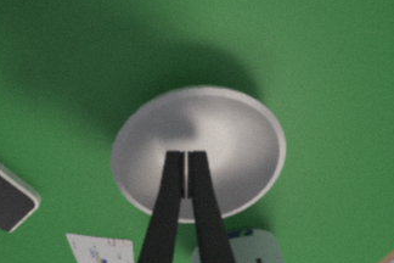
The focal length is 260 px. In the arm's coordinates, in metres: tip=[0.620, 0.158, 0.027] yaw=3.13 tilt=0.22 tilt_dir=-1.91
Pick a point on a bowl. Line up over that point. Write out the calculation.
Bowl: at (196, 127)
Where the gripper would land: (184, 142)
Gap right in the picture ≈ 0.006 m
Gap up in the picture ≈ 0.009 m
Picture right, in the arm's axes = (cos(yaw), sin(yaw)) = (cos(3.13), sin(3.13)) = (-1.000, 0.012)
Picture up, in the arm's axes = (-sin(yaw), cos(yaw)) = (-0.012, -1.000)
Move = gap right · picture right + gap up · picture up = 0.006 · (-1.000, 0.012) + 0.009 · (-0.012, -1.000) = (-0.006, -0.009) m
Goal = tip + move = (0.620, 0.158) + (-0.006, -0.009) = (0.614, 0.149) m
Length of the move = √((-0.006)² + (-0.009)²) = 0.011 m
Lined up before the move (within 0.02 m)? 0.011 < 0.02, so yes
